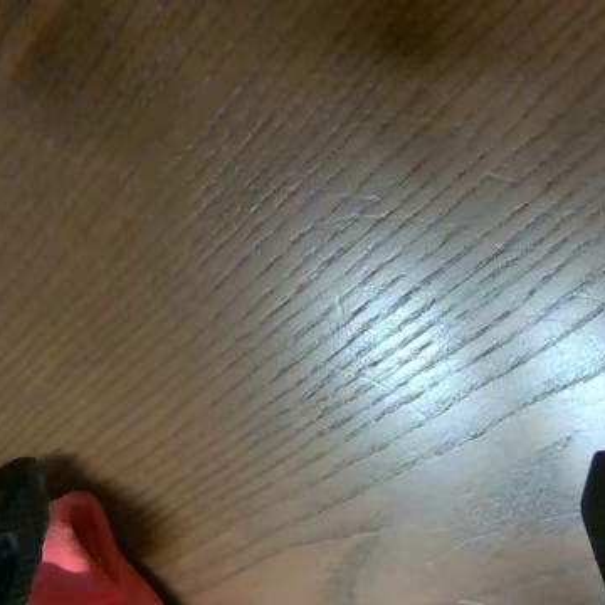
Is the red cloth at <86, 577> still farther away than 1.7 inches along the line the tool tip is pointing?
Yes
Looking down from my wrist, is the red cloth at <86, 577> off to my left?
Yes
Using the camera on my hand, how far up or down is the red cloth at <86, 577> from where I point? Answer in a sentence.
In the gripper's frame, the red cloth at <86, 577> sits relative to its pointing line, up or down, at 4.6 inches down.
